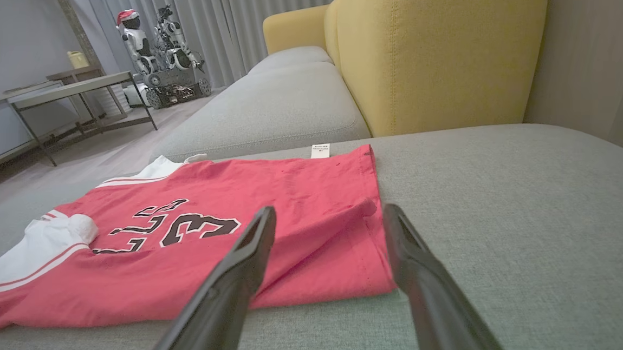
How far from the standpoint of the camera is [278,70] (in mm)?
1343

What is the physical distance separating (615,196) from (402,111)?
37.0 centimetres

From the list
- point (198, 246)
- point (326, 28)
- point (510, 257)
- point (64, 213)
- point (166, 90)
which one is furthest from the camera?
point (166, 90)

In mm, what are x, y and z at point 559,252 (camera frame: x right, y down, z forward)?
(185, 58, 181)

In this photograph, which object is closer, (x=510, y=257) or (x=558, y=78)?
(x=510, y=257)

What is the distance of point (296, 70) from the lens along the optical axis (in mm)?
1281

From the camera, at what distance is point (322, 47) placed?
8.607 feet

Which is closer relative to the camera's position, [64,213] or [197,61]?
[64,213]

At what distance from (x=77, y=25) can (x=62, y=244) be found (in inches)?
142.76

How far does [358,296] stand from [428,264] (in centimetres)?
11.4

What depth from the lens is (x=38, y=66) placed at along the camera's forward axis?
2504mm

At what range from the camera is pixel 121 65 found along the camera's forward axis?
357.7 cm

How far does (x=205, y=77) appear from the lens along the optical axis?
3.30 m

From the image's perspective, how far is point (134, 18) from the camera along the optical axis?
311.8 cm

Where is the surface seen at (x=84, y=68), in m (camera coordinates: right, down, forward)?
(-2.074, -0.969, 2.532)

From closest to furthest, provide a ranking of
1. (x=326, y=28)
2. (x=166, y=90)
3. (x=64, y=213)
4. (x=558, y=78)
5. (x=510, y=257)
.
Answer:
1. (x=510, y=257)
2. (x=64, y=213)
3. (x=558, y=78)
4. (x=326, y=28)
5. (x=166, y=90)

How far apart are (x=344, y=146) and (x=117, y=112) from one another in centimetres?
339.3

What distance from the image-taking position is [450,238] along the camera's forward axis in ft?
0.69

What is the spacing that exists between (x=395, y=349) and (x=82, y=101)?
10.685 feet

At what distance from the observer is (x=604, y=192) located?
22.8 cm

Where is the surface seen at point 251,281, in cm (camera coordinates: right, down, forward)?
(-1.9, 3.3, 8.2)

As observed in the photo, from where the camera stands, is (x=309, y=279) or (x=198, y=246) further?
(x=198, y=246)

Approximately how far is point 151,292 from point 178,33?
3544mm
